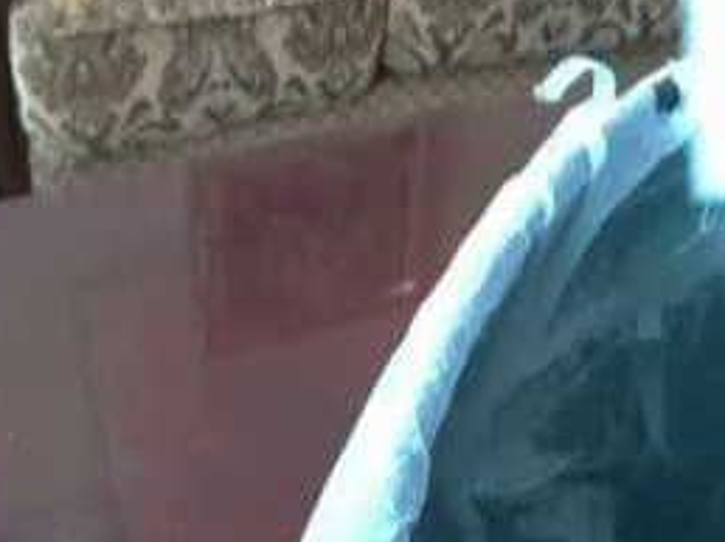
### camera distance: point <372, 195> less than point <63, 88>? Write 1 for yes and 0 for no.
1

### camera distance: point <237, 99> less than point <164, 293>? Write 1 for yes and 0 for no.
0

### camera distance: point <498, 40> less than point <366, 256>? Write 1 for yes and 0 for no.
0

